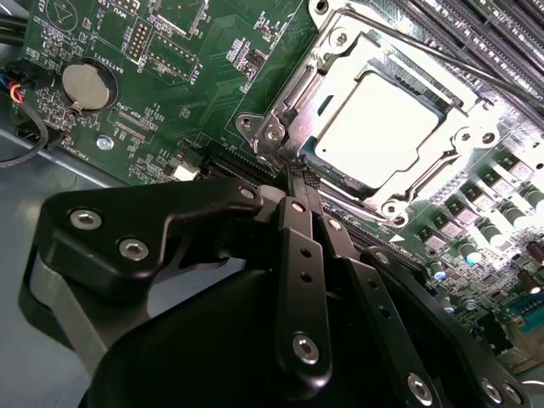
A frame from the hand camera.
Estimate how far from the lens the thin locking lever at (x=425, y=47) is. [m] 0.130
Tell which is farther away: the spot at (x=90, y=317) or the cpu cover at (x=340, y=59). cpu cover at (x=340, y=59)
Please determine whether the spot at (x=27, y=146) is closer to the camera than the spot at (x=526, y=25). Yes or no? no
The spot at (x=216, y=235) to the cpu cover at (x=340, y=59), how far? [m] 0.082
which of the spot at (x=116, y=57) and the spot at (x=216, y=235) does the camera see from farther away spot at (x=116, y=57)
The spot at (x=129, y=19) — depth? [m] 0.133
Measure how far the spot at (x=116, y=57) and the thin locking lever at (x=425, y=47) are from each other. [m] 0.126
